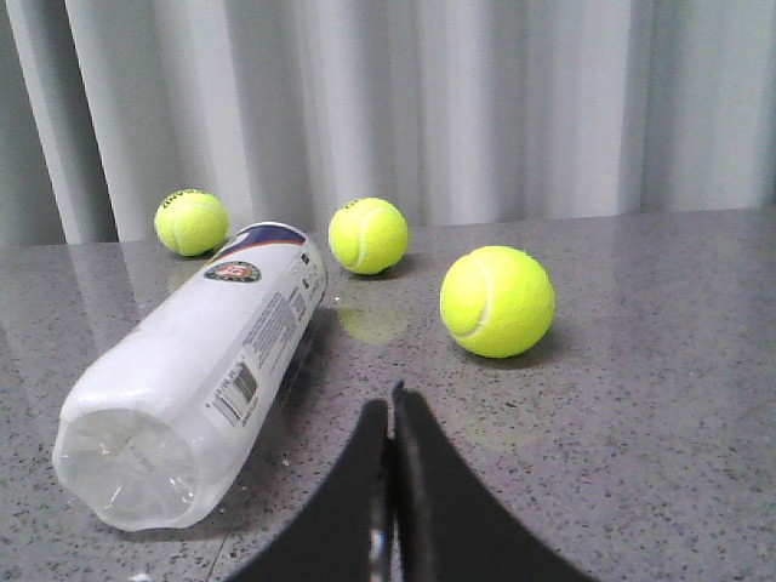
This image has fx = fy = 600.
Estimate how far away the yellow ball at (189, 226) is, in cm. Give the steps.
Real size ≈ 6.6 cm
Edge pixels: (177, 251), (206, 192)
Size in the image = √((206 − 177)² + (251 − 192)²) = 66 px
Depth = focal length × real size ÷ size in the image = 600 × 6.6 ÷ 66 = 60.0 cm
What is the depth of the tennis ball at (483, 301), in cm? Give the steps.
Real size ≈ 6.6 cm
Edge pixels: (440, 301), (554, 301)
Size in the image = 554 − 440 = 114 px
Depth = focal length × real size ÷ size in the image = 600 × 6.6 ÷ 114 = 34.7 cm
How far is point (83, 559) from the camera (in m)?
0.234
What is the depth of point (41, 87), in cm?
63.0
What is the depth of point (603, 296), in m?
0.440
